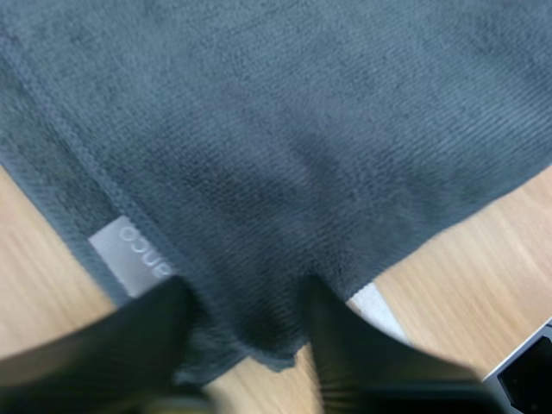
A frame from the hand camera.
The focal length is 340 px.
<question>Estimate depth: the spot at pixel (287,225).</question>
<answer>around 12 cm</answer>
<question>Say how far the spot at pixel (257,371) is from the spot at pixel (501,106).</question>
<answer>around 14 cm</answer>
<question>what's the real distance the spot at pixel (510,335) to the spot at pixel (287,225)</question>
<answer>around 13 cm</answer>
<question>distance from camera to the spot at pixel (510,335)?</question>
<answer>around 16 cm</answer>
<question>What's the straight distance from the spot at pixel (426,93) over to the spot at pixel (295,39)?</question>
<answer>around 6 cm</answer>
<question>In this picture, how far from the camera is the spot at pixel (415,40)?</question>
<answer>around 14 cm</answer>
